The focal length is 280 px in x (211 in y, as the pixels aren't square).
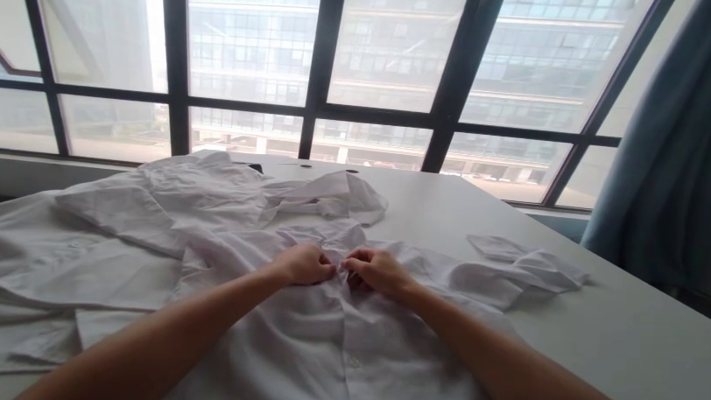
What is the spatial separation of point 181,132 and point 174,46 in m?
0.67

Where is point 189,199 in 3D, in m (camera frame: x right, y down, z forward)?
(-0.370, 0.002, 0.580)

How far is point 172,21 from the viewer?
1.23m

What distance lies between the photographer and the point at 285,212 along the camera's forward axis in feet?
2.19

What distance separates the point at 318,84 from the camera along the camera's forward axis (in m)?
1.42

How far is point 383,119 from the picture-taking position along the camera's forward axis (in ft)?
5.25

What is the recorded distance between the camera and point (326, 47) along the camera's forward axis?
1.36 m

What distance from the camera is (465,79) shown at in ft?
5.34

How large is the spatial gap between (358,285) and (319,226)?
0.20 metres

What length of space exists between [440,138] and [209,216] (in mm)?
1582

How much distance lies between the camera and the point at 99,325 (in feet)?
0.94

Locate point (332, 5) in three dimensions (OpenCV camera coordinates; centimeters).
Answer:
(-10.9, -131.7, 126.9)

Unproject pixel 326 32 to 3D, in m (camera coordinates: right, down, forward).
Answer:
(-0.144, -1.163, 1.323)

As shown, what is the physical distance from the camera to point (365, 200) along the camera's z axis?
29.88 inches

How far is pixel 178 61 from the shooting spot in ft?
4.46
